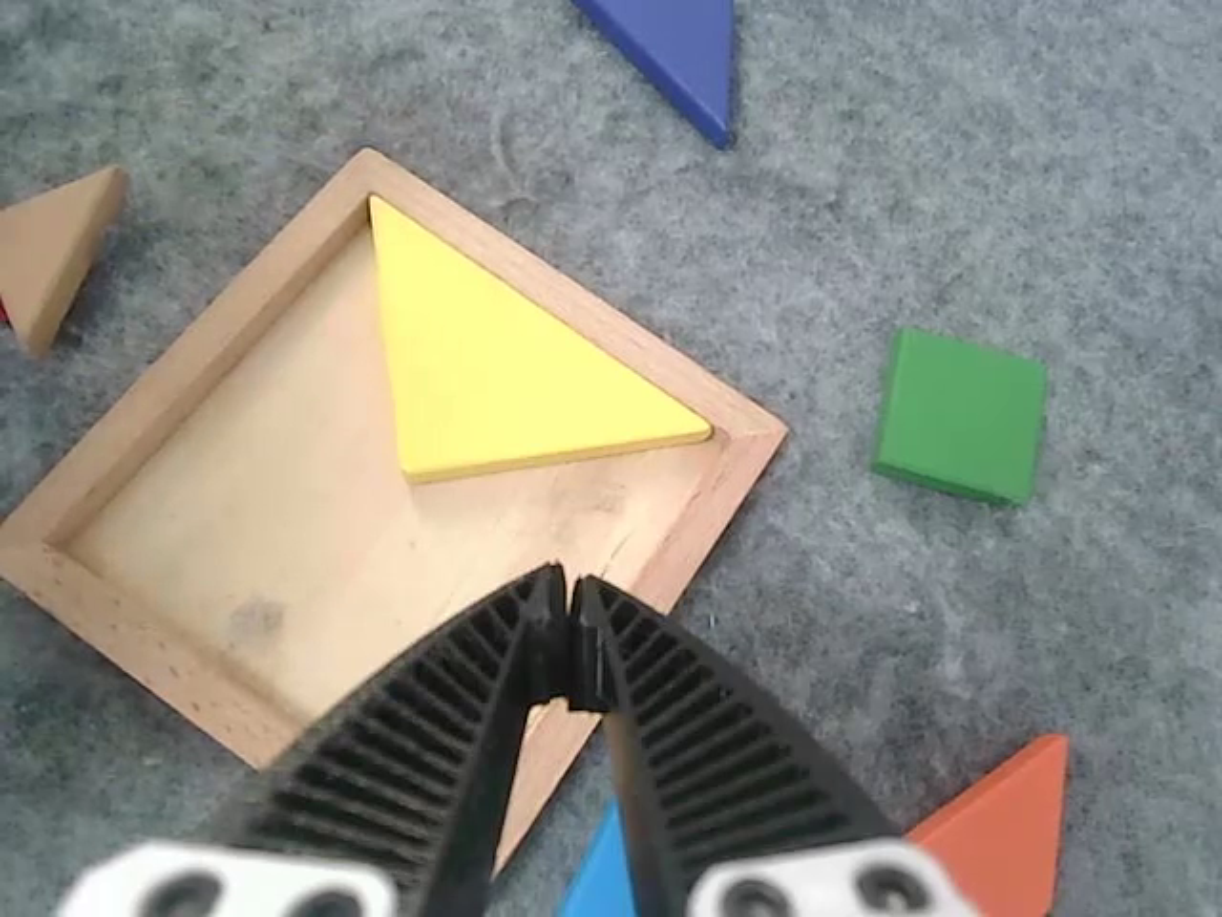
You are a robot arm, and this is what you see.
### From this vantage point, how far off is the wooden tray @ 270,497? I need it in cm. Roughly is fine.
19cm

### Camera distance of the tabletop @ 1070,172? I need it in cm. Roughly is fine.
24cm

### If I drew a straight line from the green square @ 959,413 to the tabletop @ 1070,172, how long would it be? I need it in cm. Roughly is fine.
9cm

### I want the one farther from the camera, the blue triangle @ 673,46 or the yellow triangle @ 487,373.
the blue triangle

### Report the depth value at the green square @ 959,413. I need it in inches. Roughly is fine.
8in

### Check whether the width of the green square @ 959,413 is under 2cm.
no

